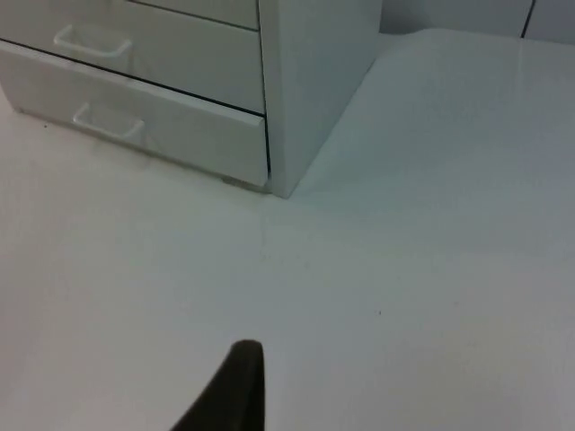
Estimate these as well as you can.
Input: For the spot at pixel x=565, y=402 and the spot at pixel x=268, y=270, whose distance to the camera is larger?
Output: spot at pixel x=268, y=270
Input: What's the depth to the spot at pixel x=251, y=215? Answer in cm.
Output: 51.8
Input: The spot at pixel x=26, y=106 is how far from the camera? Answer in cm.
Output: 59.6
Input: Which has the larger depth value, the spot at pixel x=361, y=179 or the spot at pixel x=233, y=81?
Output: spot at pixel x=361, y=179
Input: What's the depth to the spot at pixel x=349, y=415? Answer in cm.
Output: 39.1
